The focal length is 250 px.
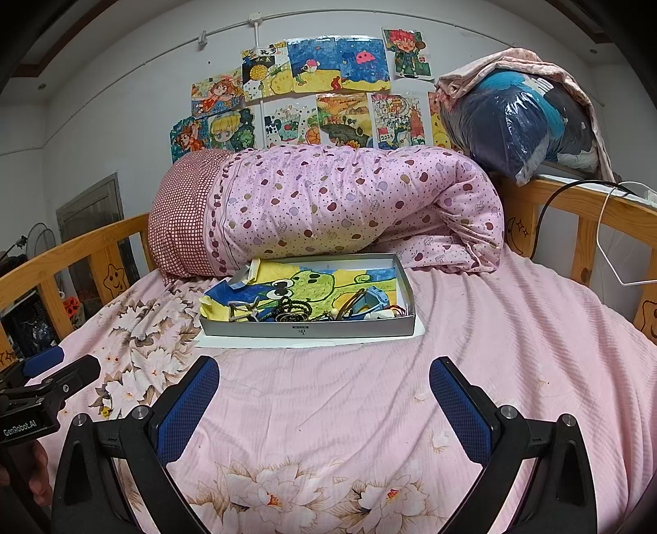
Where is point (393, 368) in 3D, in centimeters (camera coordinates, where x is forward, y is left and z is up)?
(28.5, -8.4, -10.0)

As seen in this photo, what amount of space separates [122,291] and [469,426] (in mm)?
801

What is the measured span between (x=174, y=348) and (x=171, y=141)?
1.271m

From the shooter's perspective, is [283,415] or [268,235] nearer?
[283,415]

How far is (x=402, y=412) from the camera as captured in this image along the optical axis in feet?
0.730

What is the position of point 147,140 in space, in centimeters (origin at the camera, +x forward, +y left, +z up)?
(100.9, 102.0, 84.2)

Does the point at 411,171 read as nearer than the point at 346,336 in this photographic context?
No

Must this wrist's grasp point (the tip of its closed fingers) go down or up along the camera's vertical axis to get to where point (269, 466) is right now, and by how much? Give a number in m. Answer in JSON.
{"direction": "down", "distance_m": 0.126}

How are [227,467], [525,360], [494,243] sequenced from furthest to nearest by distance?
[494,243]
[525,360]
[227,467]

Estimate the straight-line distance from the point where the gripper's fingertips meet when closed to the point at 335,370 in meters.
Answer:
0.183

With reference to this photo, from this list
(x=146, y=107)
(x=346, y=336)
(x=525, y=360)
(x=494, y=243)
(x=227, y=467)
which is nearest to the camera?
(x=227, y=467)

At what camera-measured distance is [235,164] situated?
60.8 cm

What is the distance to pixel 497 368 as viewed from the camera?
0.234 metres

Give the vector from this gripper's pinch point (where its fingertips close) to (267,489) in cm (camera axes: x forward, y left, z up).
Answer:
(2.8, 4.9, -13.6)

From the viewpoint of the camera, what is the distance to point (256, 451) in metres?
0.197

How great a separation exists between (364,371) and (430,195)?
0.372 metres

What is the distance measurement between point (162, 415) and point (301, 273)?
1.676 feet

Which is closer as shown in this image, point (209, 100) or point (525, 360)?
point (525, 360)

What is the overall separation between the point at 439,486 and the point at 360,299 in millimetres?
292

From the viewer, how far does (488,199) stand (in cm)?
42.1

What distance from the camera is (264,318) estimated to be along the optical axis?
1.378ft

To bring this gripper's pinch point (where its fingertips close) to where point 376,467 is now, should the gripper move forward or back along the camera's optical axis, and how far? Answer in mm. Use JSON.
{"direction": "forward", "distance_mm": 43}

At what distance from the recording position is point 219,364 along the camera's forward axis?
0.324 meters

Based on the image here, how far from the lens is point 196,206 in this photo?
55.1cm

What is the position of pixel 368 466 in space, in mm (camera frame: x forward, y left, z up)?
(175, -38, -155)

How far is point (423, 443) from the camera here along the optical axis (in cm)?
18.4

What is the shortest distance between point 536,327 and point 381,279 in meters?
0.316
